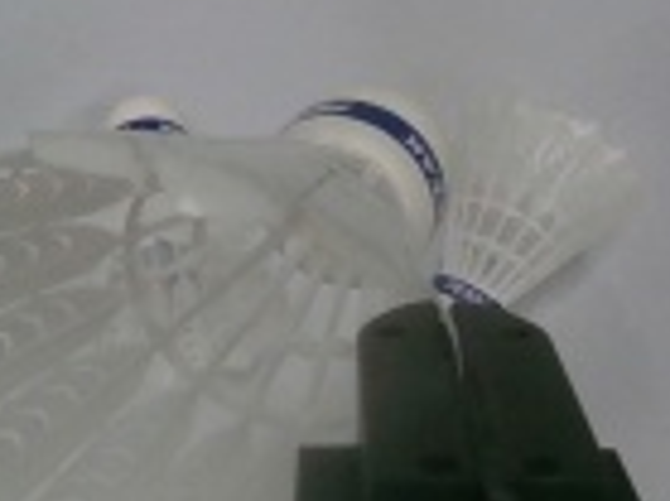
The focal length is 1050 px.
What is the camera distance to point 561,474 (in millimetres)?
81

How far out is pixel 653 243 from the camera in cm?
37.9

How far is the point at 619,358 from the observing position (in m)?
0.353

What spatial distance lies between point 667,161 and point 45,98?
0.228 m

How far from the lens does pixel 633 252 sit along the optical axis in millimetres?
374

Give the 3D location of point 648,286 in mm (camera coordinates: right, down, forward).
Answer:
(111, 13, 370)

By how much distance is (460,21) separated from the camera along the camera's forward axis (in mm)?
388

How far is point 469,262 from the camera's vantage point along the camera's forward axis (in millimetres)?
315

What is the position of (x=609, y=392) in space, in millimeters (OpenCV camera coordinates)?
(92, 48, 346)

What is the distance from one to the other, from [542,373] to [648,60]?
33.9 cm

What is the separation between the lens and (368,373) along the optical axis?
0.350 ft

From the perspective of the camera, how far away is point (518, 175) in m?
0.314

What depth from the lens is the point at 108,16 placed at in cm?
33.5

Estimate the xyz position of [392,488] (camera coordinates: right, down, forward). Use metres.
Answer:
(0.005, 0.019, 0.081)

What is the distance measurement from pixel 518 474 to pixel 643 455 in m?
0.278
